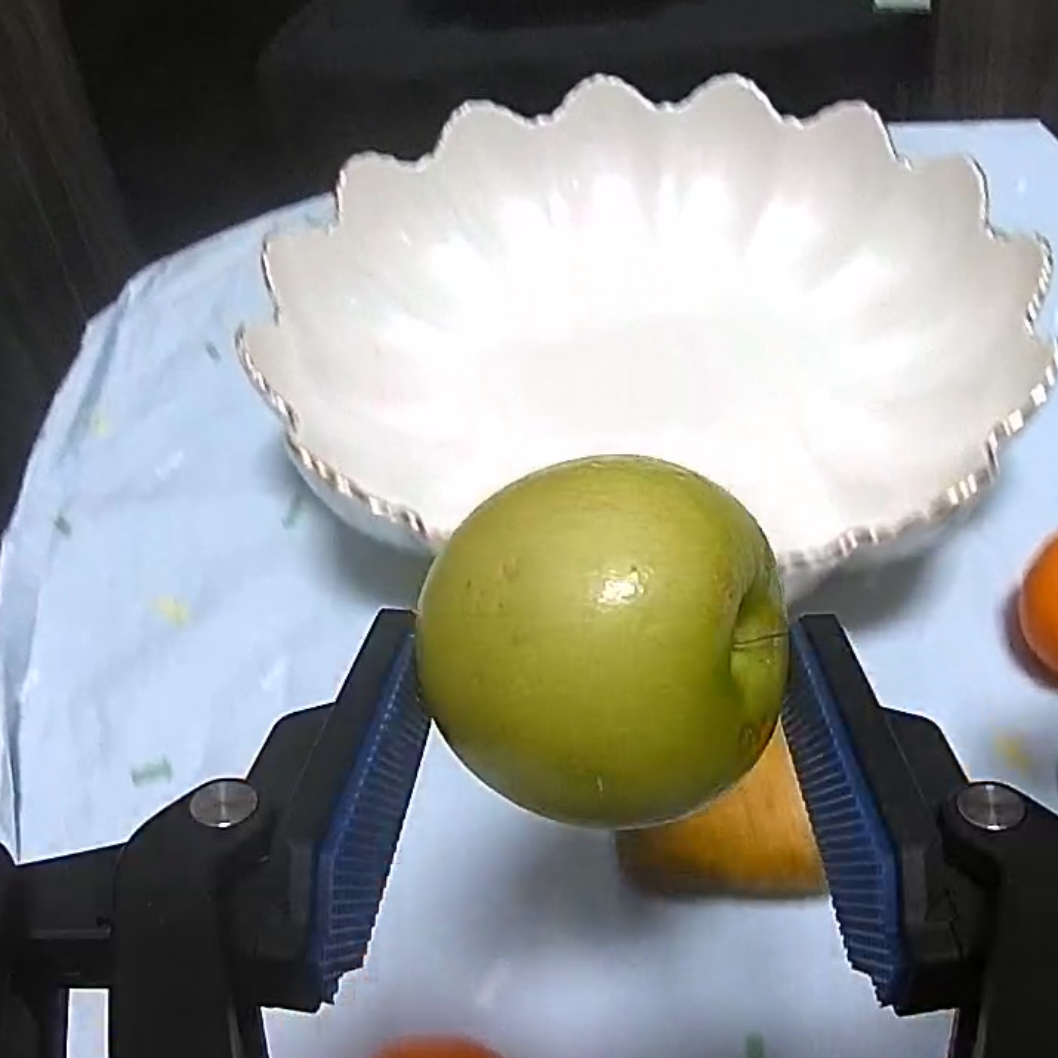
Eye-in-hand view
<question>Measuring sideways from the light blue cloth at <184, 595>, which edge of the frame, left or right, could a ruler reach only in the longest distance?</question>
<answer>right</answer>
<question>Starting at the middle of the photo, does the path to the light blue cloth at <184, 595> head towards or away from the right border?</question>
<answer>away from</answer>
